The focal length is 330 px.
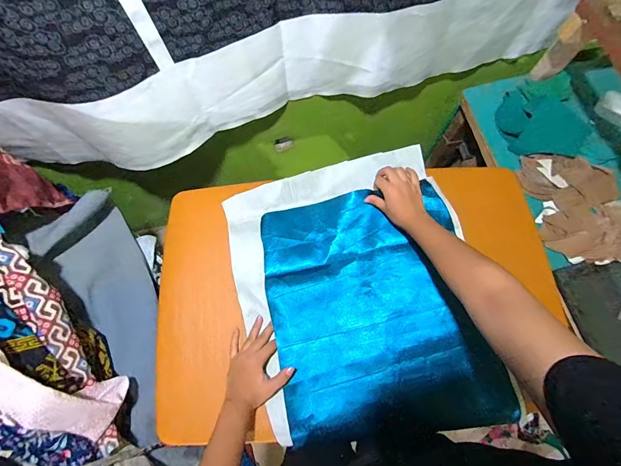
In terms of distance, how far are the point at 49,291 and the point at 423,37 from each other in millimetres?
870

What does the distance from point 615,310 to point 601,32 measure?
1.874ft

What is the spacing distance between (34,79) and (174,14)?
26.0 centimetres

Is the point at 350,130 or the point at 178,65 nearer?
the point at 178,65

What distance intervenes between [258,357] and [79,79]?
0.557 meters

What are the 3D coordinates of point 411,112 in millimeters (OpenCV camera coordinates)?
(324, -388, 1057)

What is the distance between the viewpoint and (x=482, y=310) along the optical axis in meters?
0.389

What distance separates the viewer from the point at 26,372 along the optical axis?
46.5cm

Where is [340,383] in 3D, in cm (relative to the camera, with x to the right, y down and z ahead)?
(5.3, 26.1, 56.8)

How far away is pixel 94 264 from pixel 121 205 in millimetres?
407

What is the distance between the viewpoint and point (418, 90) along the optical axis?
1007mm

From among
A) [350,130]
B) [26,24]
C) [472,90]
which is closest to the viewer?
[26,24]

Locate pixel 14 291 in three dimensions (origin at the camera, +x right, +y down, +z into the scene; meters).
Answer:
(-0.453, 0.090, 0.502)

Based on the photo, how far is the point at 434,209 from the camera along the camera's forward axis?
634 millimetres

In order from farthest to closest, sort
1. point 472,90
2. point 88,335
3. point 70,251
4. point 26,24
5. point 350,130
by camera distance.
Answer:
point 350,130
point 472,90
point 70,251
point 88,335
point 26,24

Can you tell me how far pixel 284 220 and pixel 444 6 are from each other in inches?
21.55

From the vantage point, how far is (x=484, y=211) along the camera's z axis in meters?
0.755

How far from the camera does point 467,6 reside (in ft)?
2.253

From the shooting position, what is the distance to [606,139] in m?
0.821

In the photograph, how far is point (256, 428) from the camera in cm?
55.0

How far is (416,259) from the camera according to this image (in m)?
0.627

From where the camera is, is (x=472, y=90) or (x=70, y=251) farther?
(x=472, y=90)

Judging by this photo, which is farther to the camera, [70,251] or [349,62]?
[349,62]
